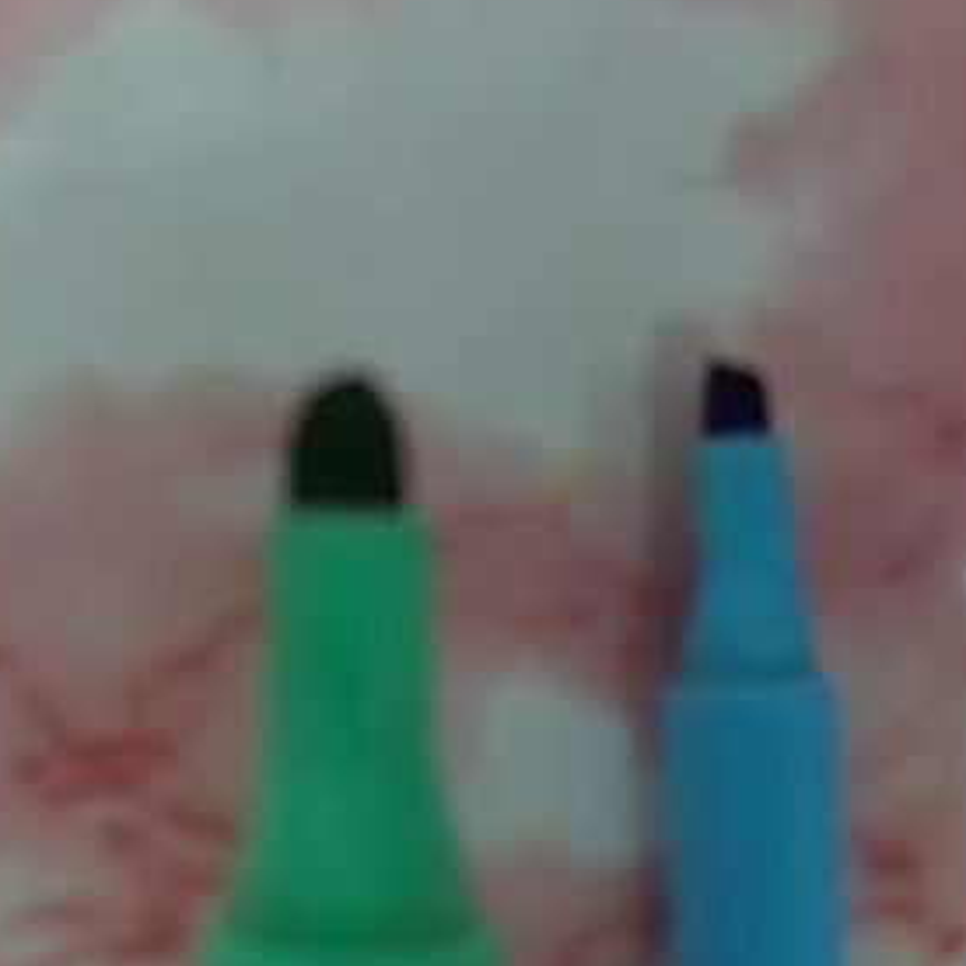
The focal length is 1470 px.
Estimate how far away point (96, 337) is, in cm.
12.0
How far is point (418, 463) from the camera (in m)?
0.122
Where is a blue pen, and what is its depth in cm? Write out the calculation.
Pixel: (757, 796)
Endpoints: (664, 865), (846, 860)
Apparent size = √((846 - 664)² + (865 - 860)²) = 182 px
Actual size ≈ 1.5 cm
Distance = focal length × actual size / apparent size = 1470 × 1.5 / 182 = 12.1 cm
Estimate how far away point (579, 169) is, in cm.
12.4
